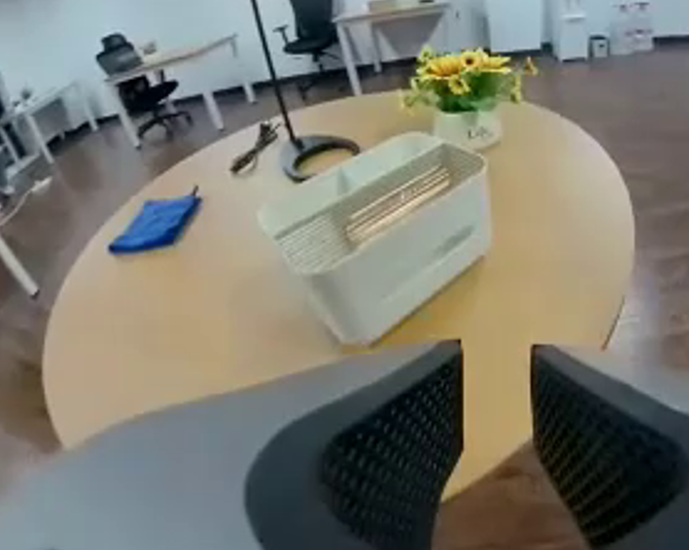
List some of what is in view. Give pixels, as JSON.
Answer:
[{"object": "box", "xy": [380, 239]}]

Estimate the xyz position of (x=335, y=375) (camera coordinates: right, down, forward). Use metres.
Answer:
(-0.003, 0.024, 0.099)

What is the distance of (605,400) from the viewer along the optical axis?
0.073 m

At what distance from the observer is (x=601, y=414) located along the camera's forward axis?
75mm

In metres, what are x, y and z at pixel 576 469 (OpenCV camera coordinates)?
(0.056, 0.058, 0.091)

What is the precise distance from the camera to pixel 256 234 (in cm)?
64.5

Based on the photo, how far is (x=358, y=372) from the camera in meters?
0.100

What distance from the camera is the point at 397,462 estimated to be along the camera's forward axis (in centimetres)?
9.3

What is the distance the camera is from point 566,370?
0.090m

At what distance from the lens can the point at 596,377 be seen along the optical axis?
0.083 metres

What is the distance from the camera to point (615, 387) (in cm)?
7.7
